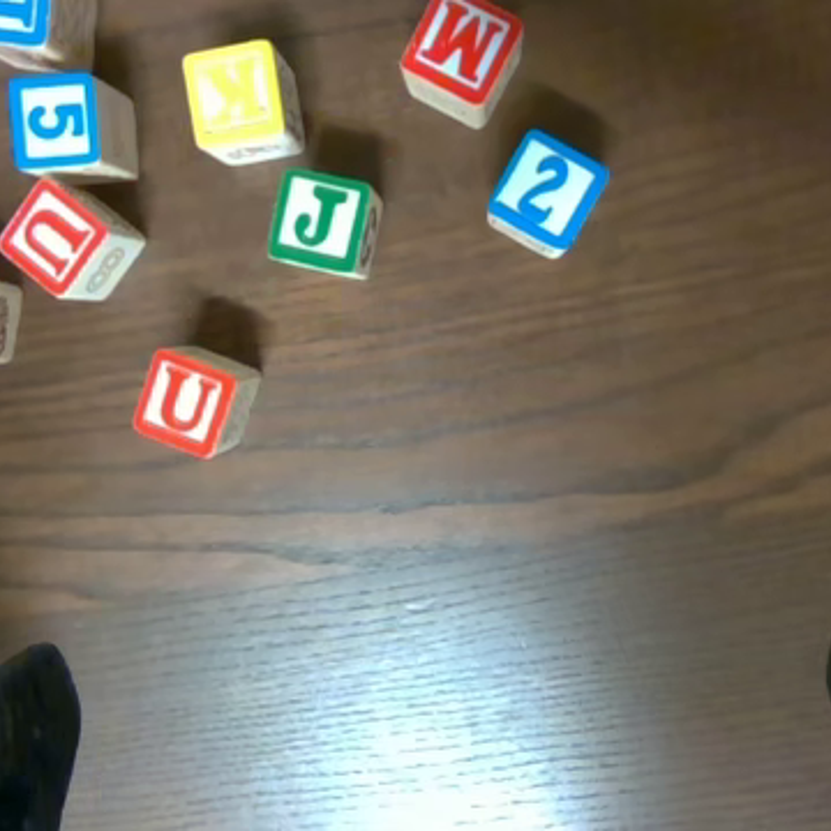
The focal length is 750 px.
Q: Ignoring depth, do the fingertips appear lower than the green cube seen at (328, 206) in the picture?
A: Yep.
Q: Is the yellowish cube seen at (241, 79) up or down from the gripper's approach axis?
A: up
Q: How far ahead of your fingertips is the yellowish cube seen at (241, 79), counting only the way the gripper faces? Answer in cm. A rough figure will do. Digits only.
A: 19
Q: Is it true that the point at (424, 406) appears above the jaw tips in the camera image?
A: Yep.
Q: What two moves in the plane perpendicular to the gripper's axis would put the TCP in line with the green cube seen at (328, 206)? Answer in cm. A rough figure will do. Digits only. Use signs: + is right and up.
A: -3, 3
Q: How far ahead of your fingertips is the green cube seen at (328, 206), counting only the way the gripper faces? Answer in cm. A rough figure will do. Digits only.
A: 18
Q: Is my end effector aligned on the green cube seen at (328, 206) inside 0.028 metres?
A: Nope.
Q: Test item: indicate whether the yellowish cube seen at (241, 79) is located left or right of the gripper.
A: left
